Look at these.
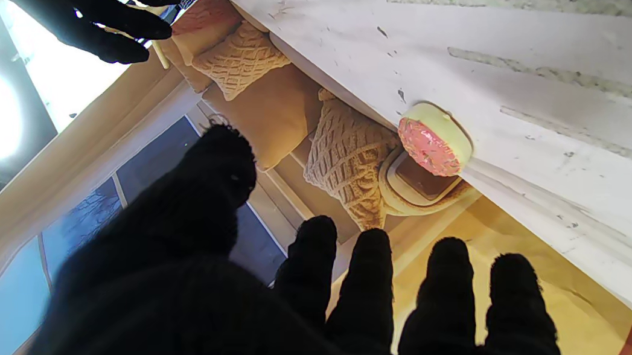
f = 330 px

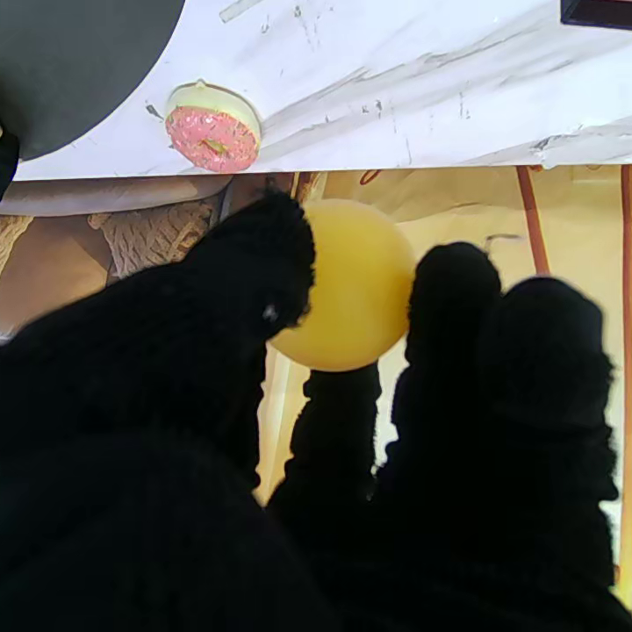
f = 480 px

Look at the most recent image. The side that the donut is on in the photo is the left.
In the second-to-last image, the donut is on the right.
